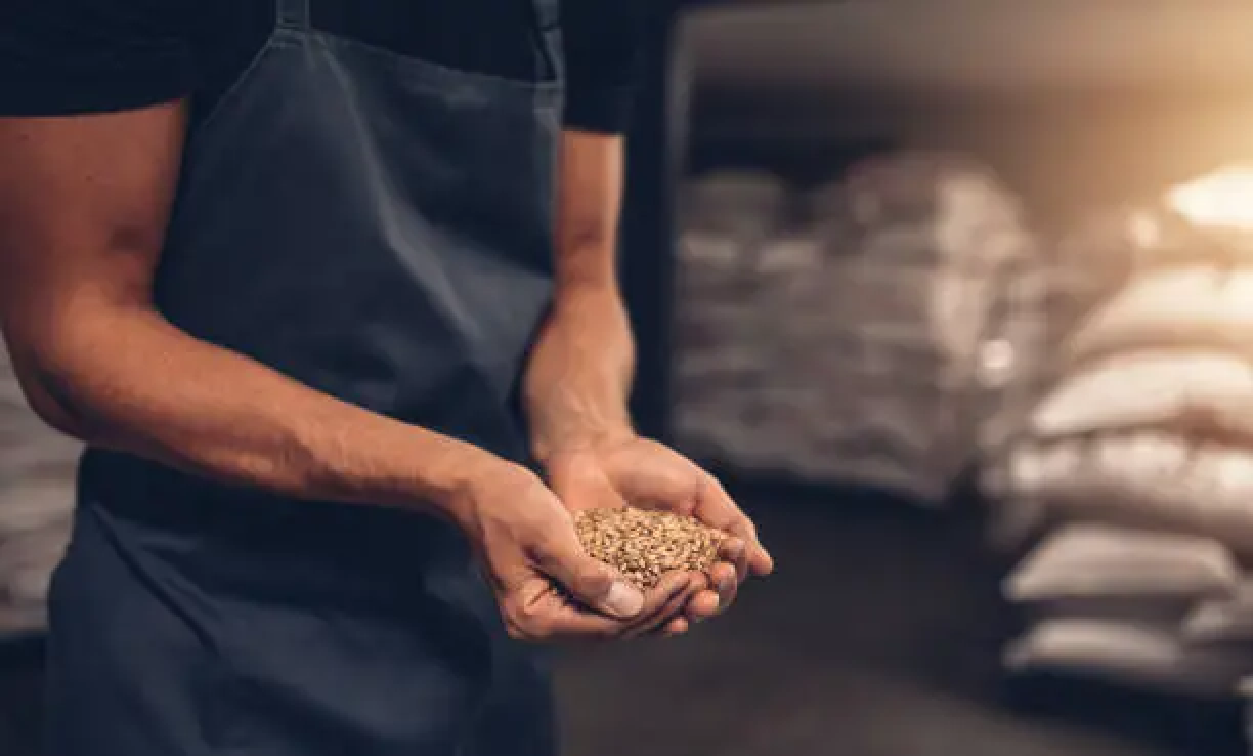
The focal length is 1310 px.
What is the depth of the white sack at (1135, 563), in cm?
207.6
